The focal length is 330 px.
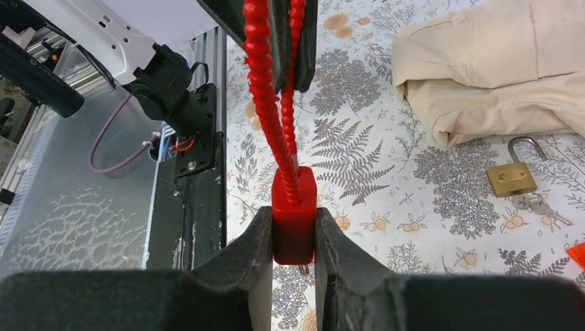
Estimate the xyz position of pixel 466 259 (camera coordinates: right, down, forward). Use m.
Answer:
(0.169, 0.091, 0.313)

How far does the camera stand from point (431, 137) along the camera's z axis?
1.307 feet

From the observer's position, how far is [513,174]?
32.7 centimetres

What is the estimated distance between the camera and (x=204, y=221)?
1.520ft

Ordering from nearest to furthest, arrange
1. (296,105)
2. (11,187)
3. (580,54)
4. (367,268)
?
(367,268) < (580,54) < (296,105) < (11,187)

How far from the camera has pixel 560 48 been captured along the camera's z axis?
0.331 m

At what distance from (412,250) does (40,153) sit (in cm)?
82.5

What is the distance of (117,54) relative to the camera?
1.397ft

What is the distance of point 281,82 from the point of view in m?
0.126

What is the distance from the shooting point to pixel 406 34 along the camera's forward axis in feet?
1.495

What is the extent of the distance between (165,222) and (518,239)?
44.1 cm

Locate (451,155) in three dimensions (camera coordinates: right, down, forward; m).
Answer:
(0.184, -0.012, 0.376)

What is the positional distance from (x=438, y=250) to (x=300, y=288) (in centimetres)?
15.1

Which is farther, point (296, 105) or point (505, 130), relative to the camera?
point (296, 105)

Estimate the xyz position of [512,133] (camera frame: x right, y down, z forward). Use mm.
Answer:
(231, -33, 338)

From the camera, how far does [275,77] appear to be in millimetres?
126

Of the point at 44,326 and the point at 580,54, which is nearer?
the point at 44,326

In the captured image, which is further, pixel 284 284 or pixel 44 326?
pixel 284 284

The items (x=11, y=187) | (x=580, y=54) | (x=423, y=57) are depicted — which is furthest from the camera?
(x=11, y=187)

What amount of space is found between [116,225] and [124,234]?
0.030m

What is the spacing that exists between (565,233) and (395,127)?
210 mm

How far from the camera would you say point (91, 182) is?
0.616 metres

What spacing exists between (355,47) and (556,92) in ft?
0.979
